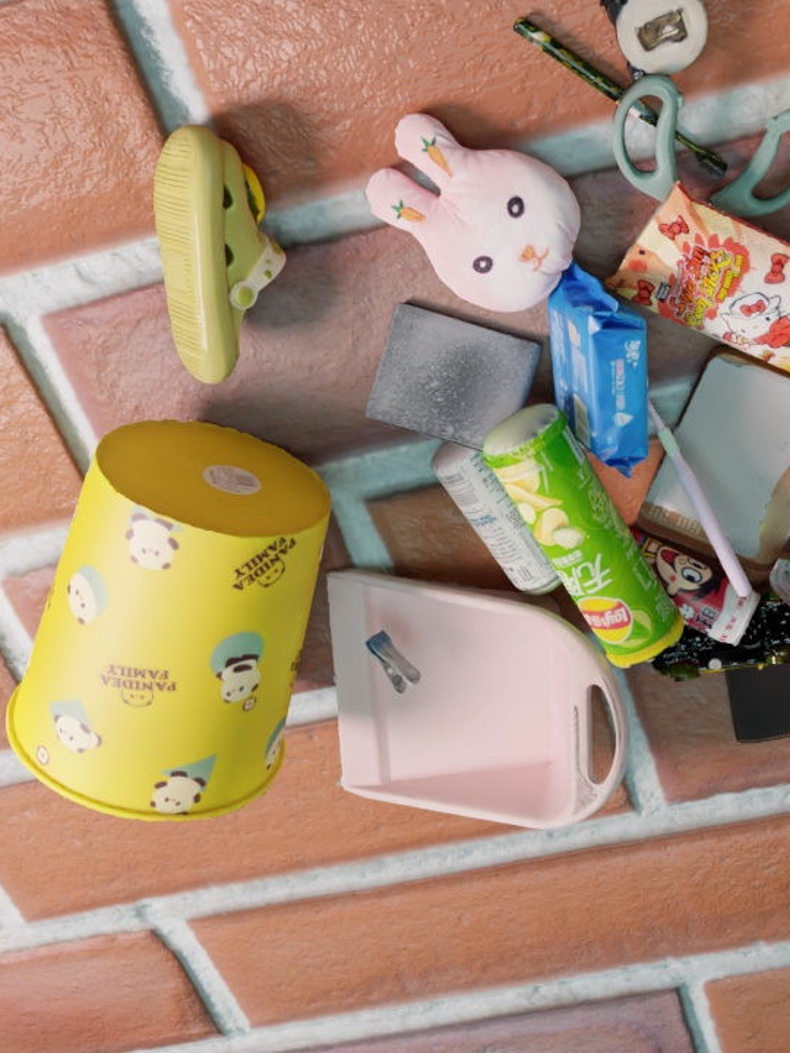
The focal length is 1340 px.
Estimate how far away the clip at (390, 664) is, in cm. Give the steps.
Opposite edges: (374, 633), (409, 685)
Real span across the line of sight ≈ 5.5 cm
Span in pixels = √((409 - 374)² + (685 - 633)²) = 63 px
Depth = focal length · real span / span in pixels = 1340 · 5.5 / 63 = 117.0 cm
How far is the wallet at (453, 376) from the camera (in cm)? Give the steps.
Opposite edges: (380, 358), (525, 402)
Real span across the line of sight ≈ 11.9 cm
Span in pixels = √((525 - 380)² + (402 - 358)²) = 152 px
Depth = focal length · real span / span in pixels = 1340 · 11.9 / 152 = 104.9 cm
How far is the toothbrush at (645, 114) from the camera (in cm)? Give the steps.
Opposite edges: (517, 20), (726, 173)
Real span across the line of sight ≈ 18.6 cm
Span in pixels = √((726 - 517)² + (173 - 20)²) = 259 px
Depth = focal length · real span / span in pixels = 1340 · 18.6 / 259 = 96.2 cm
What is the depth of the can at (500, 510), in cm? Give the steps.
Opposite edges: (442, 443), (544, 595)
Real span across the line of sight ≈ 15.3 cm
Span in pixels = √((544 - 442)² + (595 - 443)²) = 183 px
Depth = focal length · real span / span in pixels = 1340 · 15.3 / 183 = 112.0 cm
